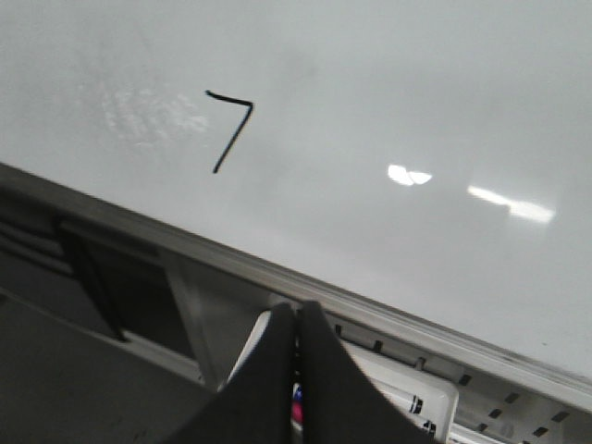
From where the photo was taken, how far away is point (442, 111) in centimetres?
27.5

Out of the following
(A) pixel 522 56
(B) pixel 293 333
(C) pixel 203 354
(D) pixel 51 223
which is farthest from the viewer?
(C) pixel 203 354

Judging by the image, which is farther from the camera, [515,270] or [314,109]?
[314,109]

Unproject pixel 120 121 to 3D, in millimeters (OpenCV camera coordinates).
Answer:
(-137, -69, 349)

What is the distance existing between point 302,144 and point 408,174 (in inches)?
2.85

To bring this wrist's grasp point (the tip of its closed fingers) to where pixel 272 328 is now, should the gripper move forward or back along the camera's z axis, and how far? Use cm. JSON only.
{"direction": "back", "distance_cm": 2.1}

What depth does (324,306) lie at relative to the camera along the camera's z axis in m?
0.313

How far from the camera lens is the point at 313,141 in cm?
30.3

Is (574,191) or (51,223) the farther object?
(51,223)

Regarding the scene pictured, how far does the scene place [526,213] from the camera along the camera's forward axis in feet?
0.884

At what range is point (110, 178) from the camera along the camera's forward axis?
1.175ft

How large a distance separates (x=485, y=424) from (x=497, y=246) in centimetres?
26.5

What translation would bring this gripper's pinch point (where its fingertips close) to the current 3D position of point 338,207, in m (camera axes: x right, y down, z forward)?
(0.025, -0.035, 0.187)

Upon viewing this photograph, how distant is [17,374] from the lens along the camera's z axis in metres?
1.123

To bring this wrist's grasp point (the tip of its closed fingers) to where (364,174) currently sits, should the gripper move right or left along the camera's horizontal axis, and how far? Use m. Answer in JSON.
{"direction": "right", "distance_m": 0.042}

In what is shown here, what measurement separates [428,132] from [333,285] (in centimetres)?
11.9

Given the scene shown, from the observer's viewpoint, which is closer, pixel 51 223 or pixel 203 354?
pixel 51 223

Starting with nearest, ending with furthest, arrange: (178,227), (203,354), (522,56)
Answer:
(522,56)
(178,227)
(203,354)

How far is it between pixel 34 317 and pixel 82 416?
32.3 centimetres

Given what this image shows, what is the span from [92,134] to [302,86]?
0.578ft

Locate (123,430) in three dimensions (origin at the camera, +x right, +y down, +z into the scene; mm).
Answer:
(-397, 492, 1031)

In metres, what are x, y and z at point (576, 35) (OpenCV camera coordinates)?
(0.150, -0.096, 0.248)

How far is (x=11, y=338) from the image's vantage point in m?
1.182

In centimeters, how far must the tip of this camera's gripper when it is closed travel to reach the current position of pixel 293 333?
2.3

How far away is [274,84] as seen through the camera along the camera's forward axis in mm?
306

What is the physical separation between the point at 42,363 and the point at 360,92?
118.0cm

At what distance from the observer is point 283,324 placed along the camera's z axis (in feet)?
0.322
